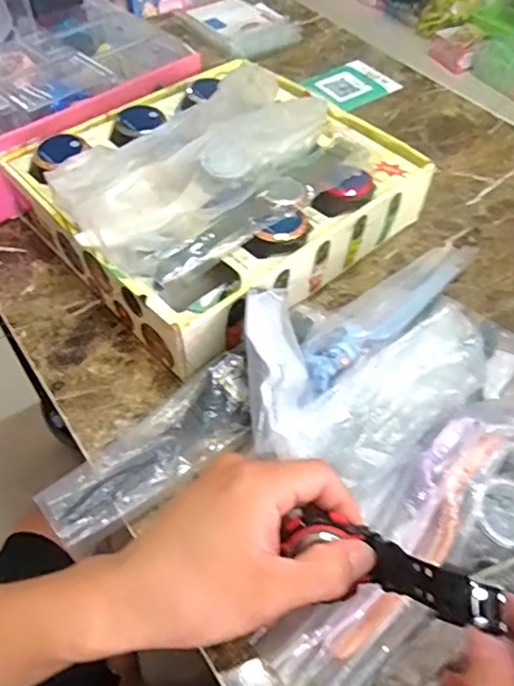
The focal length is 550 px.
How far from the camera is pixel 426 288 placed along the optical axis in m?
0.430

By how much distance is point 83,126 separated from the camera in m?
0.491

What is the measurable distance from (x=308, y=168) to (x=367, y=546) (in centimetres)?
31.0

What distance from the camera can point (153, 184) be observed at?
1.420ft

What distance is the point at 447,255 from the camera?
43.8 centimetres

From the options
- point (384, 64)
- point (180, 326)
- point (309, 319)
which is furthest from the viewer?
point (384, 64)

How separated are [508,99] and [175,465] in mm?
2314

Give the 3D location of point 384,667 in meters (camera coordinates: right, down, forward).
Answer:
(0.067, 0.169, 0.287)

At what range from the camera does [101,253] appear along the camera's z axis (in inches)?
15.53

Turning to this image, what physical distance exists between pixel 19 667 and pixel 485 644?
0.743 ft

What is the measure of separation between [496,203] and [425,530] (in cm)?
36.3

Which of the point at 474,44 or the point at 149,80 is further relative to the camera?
the point at 474,44

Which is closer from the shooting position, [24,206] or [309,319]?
[309,319]

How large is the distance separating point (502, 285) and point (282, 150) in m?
0.222

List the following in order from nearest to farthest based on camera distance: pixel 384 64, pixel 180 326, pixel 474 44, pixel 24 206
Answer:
pixel 180 326, pixel 24 206, pixel 384 64, pixel 474 44

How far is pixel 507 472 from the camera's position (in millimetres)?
340

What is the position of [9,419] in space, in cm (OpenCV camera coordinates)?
(-57.7, 17.7, 128.2)

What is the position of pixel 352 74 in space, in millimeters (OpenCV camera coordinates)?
(118, -333, 682)

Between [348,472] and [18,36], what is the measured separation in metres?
0.534

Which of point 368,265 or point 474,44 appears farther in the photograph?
point 474,44

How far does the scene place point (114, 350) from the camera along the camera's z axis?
1.391 feet

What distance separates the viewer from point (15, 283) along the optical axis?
462 millimetres

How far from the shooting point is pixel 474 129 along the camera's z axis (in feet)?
2.028
